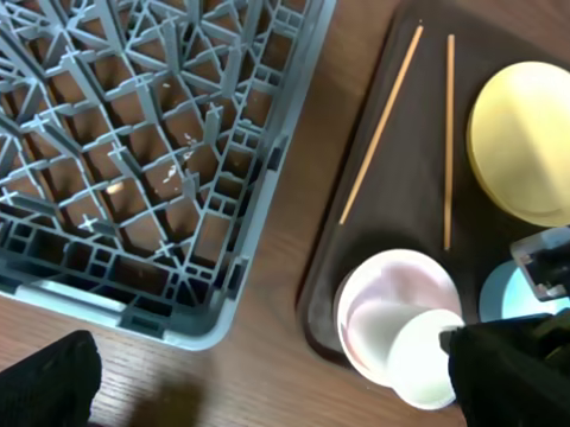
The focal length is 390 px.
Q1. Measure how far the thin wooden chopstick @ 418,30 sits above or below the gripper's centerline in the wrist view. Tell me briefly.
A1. 6.9 cm up in the wrist view.

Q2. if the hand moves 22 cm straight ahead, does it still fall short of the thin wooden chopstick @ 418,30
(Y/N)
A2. Y

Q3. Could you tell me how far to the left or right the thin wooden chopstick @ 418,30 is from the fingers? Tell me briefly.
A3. 16.3 cm to the right, roughly.

